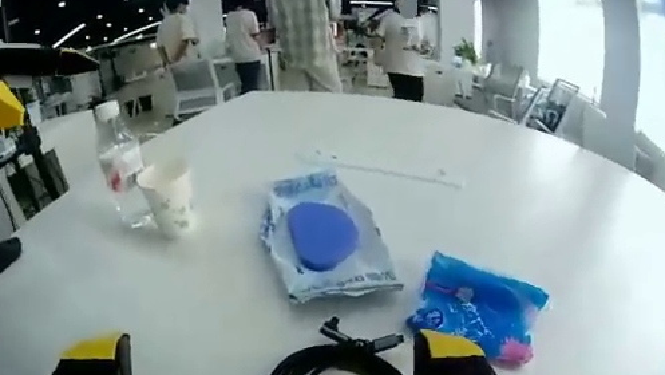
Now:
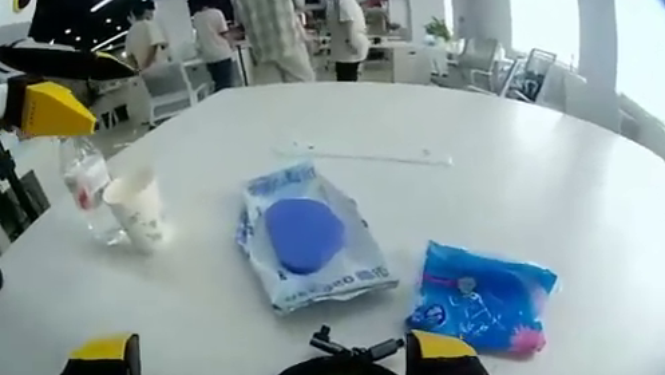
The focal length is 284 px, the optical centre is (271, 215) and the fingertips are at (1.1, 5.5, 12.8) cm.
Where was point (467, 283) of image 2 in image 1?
[466, 293]
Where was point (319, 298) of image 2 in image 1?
[332, 292]
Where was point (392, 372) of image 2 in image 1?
[390, 365]
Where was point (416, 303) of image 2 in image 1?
[418, 306]
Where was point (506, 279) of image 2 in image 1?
[501, 292]
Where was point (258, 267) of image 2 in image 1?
[278, 260]
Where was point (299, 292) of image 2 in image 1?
[313, 286]
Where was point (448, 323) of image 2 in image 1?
[445, 327]
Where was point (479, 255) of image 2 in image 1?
[478, 268]
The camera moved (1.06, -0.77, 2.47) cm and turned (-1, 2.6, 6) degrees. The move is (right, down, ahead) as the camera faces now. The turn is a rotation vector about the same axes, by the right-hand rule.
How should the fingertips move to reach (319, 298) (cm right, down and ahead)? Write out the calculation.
In image 1: (332, 292)
Lens distortion: small
With the camera's turn undone = (332, 292) rotated by (1, -2.6, -6) degrees = (326, 280)
Disparity in y = 280 - 298 = -18 px
Pixels from centre = 280 - 215 = 65 px
Depth = (focal length * move down - pixels from centre * move ahead) / disparity = (284 * (-0.77) - 65 * 2.47) / (-18) = (-218.68 - 160.55) / (-18) = -379.23 / (-18) = 21.1 cm
Right of the camera ~ 3.7 cm
Down from the camera ~ 6.4 cm
Offset = (right, down, depth) - fingertips = (3.7, 6.4, 21.1) - (1.1, 5.5, 12.8) = (2.6, 0.9, 8.3) cm
Is that point where the fingertips would close? no
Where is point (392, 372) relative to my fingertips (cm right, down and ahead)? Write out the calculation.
In image 1: (390, 365)
Lens distortion: too large to triangulate
Depth ~ 15.9 cm
Right of the camera ~ 8.2 cm
Down from the camera ~ 10.7 cm
Offset = (right, down, depth) - fingertips = (8.2, 10.7, 15.9) - (1.1, 5.5, 12.8) = (7.1, 5.2, 3.1) cm
Is that point where the fingertips would close? no
